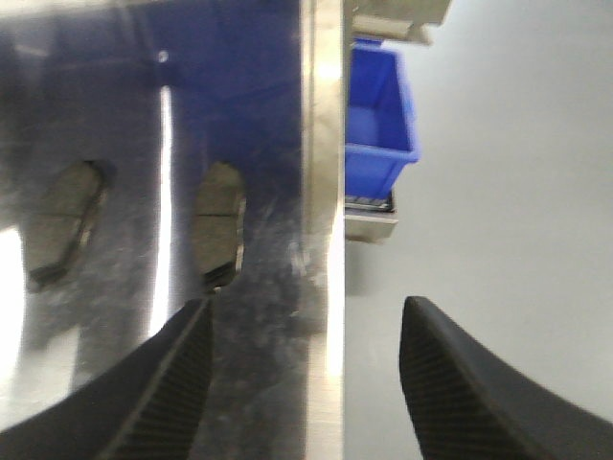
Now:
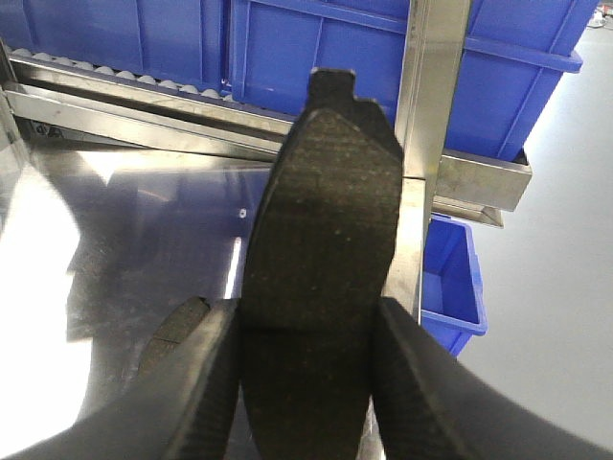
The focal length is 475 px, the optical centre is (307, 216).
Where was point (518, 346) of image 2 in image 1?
[450, 168]
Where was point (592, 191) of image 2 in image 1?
[523, 1]
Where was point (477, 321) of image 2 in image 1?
[410, 149]
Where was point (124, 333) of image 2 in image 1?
[13, 213]
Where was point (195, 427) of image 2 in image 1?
on the gripper
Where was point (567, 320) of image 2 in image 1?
[495, 137]
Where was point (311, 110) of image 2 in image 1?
moved
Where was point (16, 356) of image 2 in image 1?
out of view
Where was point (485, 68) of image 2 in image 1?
out of view
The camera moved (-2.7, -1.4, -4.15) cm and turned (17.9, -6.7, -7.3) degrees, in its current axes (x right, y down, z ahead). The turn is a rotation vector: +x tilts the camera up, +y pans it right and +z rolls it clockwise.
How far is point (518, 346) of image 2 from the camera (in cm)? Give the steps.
In image 1: (450, 168)
Lens distortion: small
With the camera's turn undone = (450, 168) rotated by (-17.9, 6.7, 7.3) degrees = (513, 343)
Parallax in x = 513 - 518 = -5 px, too small to triangulate
Depth ~ 142.7 cm
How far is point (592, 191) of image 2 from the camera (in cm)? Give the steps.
In image 1: (523, 1)
Lens distortion: small
With the camera's turn undone = (523, 1) rotated by (-17.9, 6.7, 7.3) degrees = (590, 185)
Parallax in y = 185 - 191 = -6 px, too small to triangulate
Depth ~ 208.6 cm
